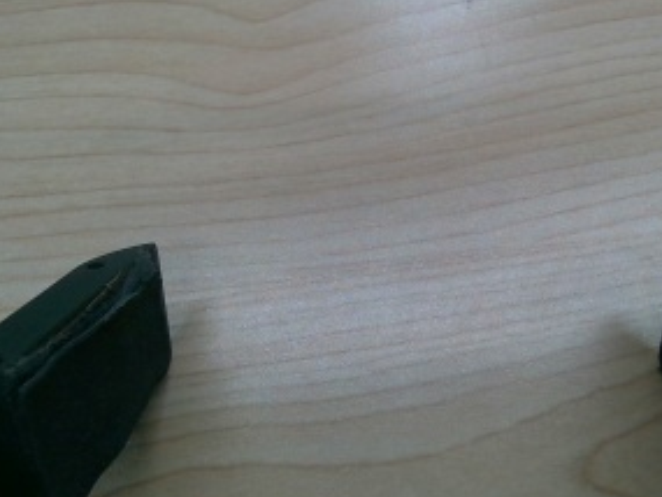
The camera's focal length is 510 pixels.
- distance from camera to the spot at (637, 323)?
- 94 mm.
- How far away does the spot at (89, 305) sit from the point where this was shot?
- 68 mm.
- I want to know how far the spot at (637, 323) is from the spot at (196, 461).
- 87 mm.
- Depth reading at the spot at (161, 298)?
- 83 mm.
